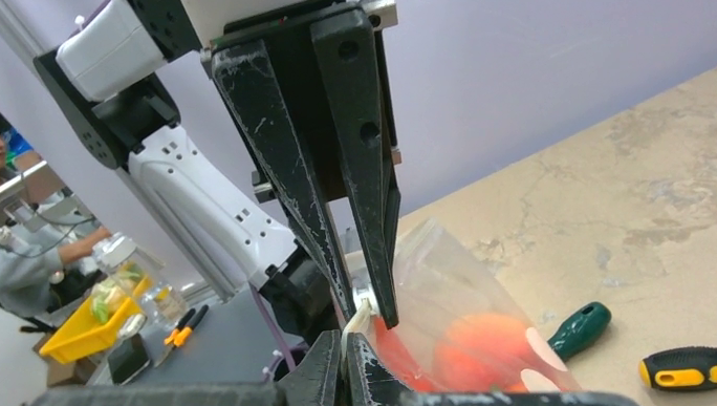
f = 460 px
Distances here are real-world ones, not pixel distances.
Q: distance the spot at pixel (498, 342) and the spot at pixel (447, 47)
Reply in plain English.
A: Roughly 553 mm in a straight line.
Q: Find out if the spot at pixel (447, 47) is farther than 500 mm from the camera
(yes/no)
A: Yes.
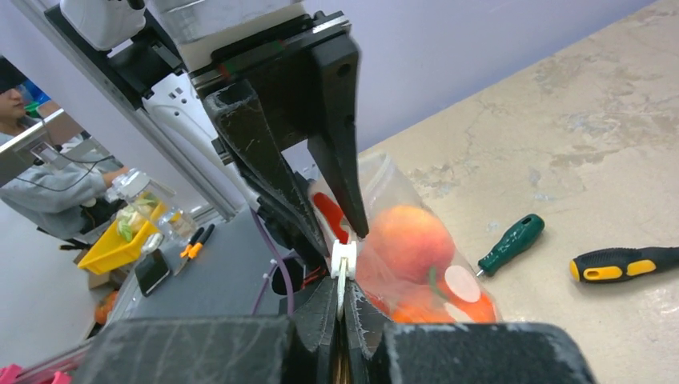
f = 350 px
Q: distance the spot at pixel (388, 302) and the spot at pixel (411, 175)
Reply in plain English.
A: Roughly 414 mm in a straight line.
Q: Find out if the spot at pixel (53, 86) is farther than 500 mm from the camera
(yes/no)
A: Yes.
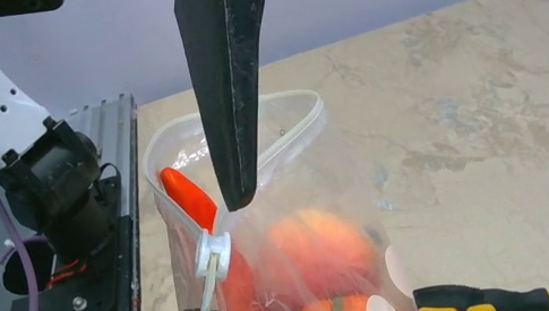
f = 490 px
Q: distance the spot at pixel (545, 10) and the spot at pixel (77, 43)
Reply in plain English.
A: Roughly 618 mm in a straight line.
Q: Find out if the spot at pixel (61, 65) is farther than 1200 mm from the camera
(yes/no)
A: No.
